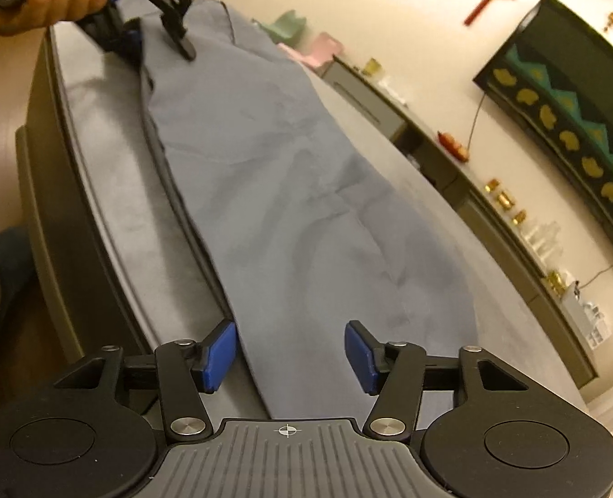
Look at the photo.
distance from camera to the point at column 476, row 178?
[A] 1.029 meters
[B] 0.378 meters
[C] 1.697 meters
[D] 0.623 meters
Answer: C
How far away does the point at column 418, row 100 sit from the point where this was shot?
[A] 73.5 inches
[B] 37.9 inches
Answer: A
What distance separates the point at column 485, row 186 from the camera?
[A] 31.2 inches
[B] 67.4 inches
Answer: B
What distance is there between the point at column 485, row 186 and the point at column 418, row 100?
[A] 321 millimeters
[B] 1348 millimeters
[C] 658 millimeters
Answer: C
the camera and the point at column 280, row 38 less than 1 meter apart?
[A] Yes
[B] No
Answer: B
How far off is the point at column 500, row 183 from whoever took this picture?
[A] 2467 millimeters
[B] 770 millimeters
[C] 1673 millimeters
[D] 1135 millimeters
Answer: C
